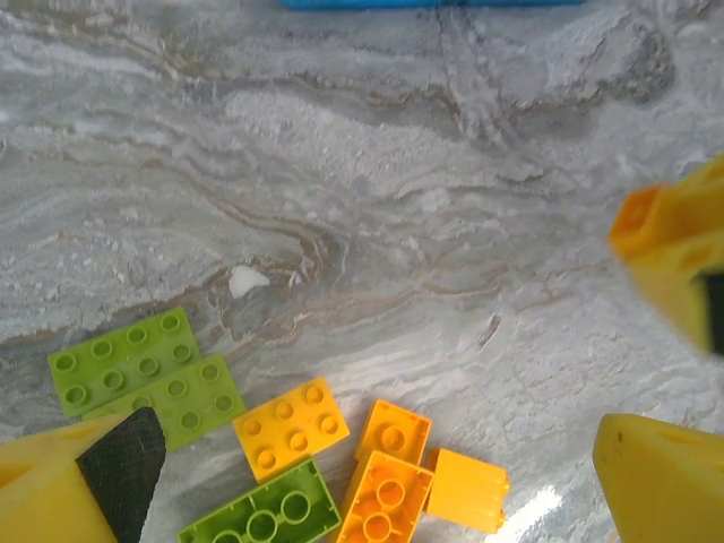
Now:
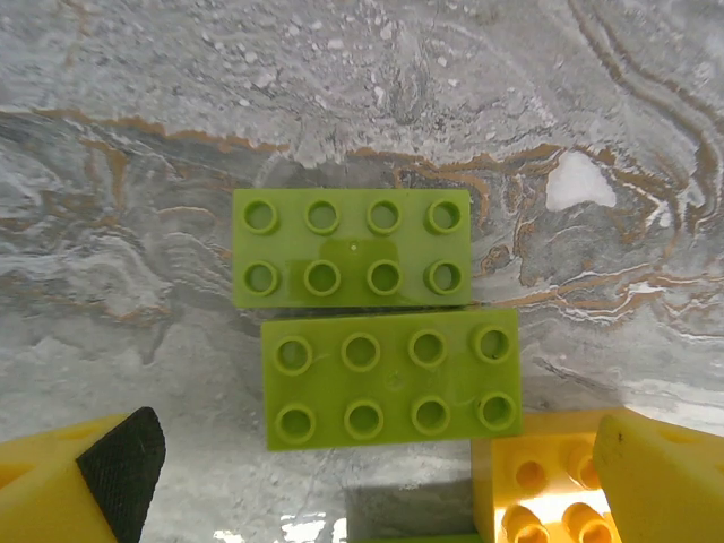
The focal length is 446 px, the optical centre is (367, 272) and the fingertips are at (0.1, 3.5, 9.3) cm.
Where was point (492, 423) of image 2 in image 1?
[224, 410]
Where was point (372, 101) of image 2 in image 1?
[118, 282]
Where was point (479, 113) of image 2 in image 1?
[180, 266]
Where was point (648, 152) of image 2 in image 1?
[276, 251]
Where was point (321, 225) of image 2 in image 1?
[103, 354]
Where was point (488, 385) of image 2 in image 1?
[214, 392]
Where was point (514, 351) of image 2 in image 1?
[222, 370]
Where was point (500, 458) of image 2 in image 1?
[239, 427]
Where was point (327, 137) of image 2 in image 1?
[98, 309]
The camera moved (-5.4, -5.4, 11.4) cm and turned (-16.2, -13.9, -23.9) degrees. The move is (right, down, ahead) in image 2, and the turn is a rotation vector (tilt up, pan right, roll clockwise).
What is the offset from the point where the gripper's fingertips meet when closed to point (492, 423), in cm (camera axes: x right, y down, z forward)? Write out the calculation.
In image 1: (224, 410)
Lens distortion: small
Corrected for the turn = (224, 410) rotated by (16.2, 13.9, 23.9) degrees = (322, 237)
Disparity in y = 237 - 423 = -186 px
Pixels from centre = 237 - 272 = -35 px
Depth = (focal length · move down - pixels from centre · move ahead) / disparity = (446 · (-5.4) - (-35) · 11.4) / (-186) = (-2408.4 - (-399)) / (-186) = -2009.4 / (-186) = 10.8 cm
Right of the camera = (x - centre x) · depth / focal length = (492 - 367) · 10.8 / 446 = 3.0 cm
Down from the camera = (y - centre y) · depth / focal length = (423 - 272) · 10.8 / 446 = 3.7 cm
Offset = (right, down, depth) - fingertips = (3.0, 3.7, 10.8) - (0.1, 3.5, 9.3) = (2.9, 0.2, 1.5) cm
Between the fingers? maybe
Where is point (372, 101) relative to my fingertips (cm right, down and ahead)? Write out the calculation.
In image 1: (118, 282)
Lens distortion: small
Corrected for the turn = (118, 282) rotated by (16.2, 13.9, 23.9) degrees = (274, 83)
Disparity in x = 274 - 372 = -98 px
Pixels from centre = 274 - 367 = -93 px
Depth = (focal length · move right - pixels from centre · move ahead) / disparity = (446 · (-5.4) - (-93) · 11.4) / (-98) = (-2408.4 - (-1060.2)) / (-98) = -1348.2 / (-98) = 13.8 cm
Right of the camera = (x - centre x) · depth / focal length = (372 - 367) · 13.8 / 446 = 0.2 cm
Down from the camera = (y - centre y) · depth / focal length = (101 - 272) · 13.8 / 446 = -5.3 cm
Offset = (right, down, depth) - fingertips = (0.2, -5.3, 13.8) - (0.1, 3.5, 9.3) = (0.1, -8.8, 4.5) cm
Between the fingers? no
